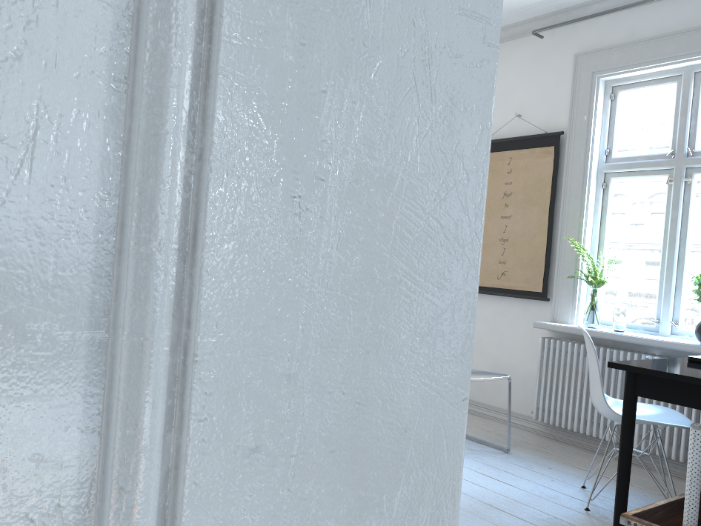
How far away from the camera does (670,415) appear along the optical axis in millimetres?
3118

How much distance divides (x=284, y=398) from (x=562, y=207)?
174 inches

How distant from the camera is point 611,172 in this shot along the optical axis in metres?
4.23

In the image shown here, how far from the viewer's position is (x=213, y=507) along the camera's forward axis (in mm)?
195

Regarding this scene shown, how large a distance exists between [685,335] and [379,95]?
408 centimetres

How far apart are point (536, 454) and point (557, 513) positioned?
967 millimetres

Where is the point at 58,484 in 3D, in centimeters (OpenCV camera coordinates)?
(-8, 6, 18)

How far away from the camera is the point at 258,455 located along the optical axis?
203 millimetres

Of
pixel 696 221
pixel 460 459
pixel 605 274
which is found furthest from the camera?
pixel 605 274

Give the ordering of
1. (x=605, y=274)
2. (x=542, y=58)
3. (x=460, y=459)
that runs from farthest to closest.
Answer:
(x=542, y=58) > (x=605, y=274) > (x=460, y=459)

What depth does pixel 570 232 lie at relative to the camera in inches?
169

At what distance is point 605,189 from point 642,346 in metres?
1.04

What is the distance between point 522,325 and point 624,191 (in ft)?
3.66

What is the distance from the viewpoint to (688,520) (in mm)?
2011

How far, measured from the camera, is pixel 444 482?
0.84ft

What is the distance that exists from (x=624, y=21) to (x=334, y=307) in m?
4.53

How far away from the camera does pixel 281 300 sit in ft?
0.68

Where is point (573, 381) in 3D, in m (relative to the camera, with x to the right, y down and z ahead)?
(1.39, 0.73, 4.07)

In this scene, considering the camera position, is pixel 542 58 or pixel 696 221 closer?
pixel 696 221

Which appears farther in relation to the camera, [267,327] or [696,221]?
[696,221]

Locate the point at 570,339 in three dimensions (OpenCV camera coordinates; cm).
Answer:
(143, 50, 427)

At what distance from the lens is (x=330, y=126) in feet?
0.70

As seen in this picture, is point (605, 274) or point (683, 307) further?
point (605, 274)
